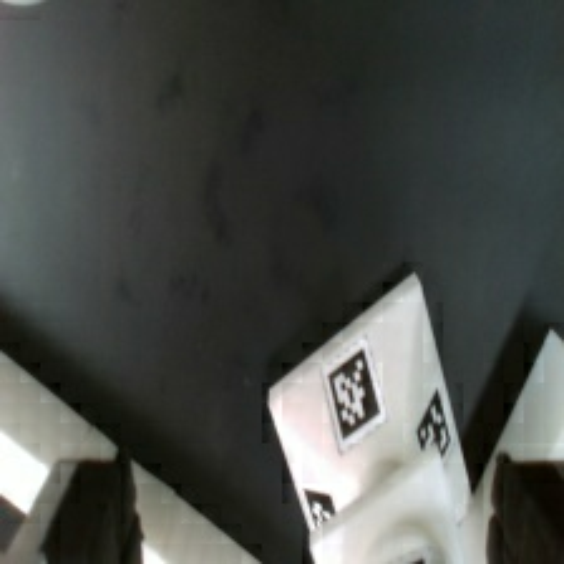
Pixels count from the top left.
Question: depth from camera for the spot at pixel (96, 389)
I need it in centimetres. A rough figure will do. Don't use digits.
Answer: Twenty-two centimetres

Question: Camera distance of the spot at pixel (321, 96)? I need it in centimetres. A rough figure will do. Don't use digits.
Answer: Nineteen centimetres

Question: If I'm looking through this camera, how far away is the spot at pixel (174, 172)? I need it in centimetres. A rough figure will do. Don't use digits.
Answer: Twenty centimetres

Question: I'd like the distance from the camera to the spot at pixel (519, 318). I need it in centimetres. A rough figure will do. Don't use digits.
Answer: Twenty-one centimetres

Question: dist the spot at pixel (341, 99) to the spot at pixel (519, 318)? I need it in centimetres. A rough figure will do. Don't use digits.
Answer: Twelve centimetres

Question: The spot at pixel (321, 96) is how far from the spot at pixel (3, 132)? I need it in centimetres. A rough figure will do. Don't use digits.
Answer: Fifteen centimetres

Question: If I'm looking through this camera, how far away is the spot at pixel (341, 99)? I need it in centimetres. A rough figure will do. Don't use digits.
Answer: Nineteen centimetres

